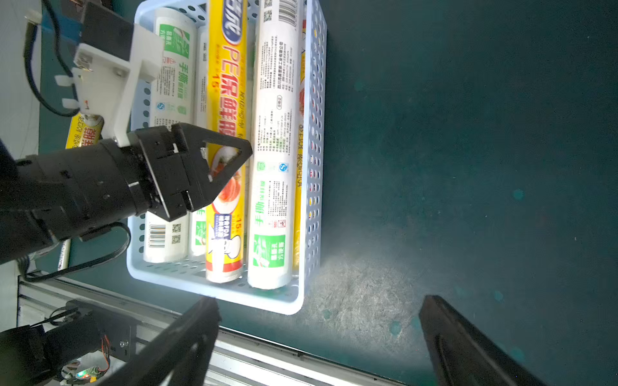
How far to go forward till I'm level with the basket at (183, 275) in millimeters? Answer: 131 millimeters
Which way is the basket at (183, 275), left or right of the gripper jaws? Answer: Left
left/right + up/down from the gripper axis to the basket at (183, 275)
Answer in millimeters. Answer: Left 162 millimeters; down 121 millimeters
